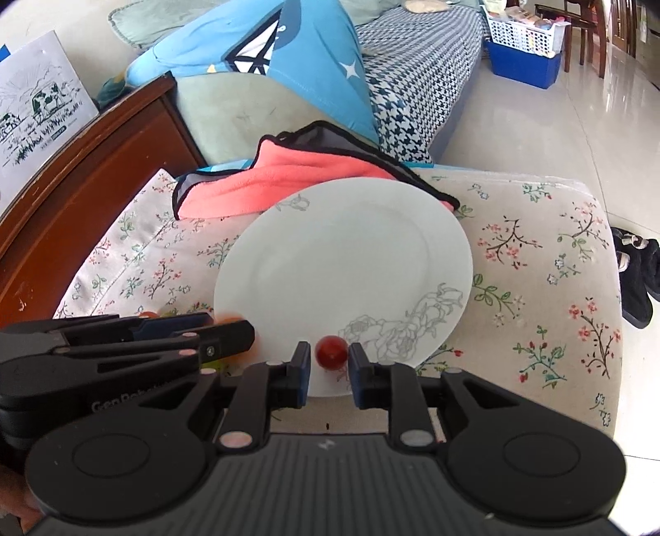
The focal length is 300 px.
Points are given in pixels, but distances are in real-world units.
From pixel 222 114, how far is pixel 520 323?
450 mm

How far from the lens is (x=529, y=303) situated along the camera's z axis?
18.3 cm

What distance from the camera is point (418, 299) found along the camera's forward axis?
0.20m

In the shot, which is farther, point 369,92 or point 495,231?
point 369,92

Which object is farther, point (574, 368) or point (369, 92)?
point (369, 92)

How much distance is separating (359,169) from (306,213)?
0.07 meters

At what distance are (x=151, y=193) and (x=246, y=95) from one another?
0.20 m

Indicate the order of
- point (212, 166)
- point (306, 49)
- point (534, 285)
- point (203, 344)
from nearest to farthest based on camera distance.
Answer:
point (203, 344) → point (534, 285) → point (306, 49) → point (212, 166)

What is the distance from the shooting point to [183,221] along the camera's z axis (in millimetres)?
373

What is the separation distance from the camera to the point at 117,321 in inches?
6.09

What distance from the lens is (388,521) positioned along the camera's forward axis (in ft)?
0.12

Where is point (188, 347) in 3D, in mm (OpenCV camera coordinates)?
(-55, 28, 114)

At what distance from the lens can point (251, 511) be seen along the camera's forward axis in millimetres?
37

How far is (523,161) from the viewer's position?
0.73 metres

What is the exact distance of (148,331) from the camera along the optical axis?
0.16m

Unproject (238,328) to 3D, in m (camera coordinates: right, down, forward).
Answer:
(-0.045, 0.027, 0.155)

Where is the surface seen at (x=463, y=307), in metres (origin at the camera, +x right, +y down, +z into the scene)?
(0.087, 0.018, 0.179)

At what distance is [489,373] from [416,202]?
0.497 ft

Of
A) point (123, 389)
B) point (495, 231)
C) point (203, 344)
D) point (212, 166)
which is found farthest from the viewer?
point (212, 166)

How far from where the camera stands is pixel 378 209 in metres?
0.26

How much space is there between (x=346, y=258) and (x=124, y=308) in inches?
10.01

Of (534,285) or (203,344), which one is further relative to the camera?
(534,285)

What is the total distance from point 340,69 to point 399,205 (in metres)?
0.17
